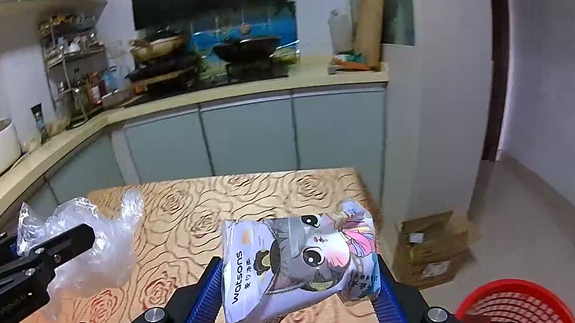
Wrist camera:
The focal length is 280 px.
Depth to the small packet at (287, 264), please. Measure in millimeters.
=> 95 millimeters
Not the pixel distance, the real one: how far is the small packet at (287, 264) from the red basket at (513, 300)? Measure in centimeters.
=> 35.7 centimeters
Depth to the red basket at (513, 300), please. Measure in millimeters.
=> 261 millimeters
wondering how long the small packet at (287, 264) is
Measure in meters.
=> 0.059 meters
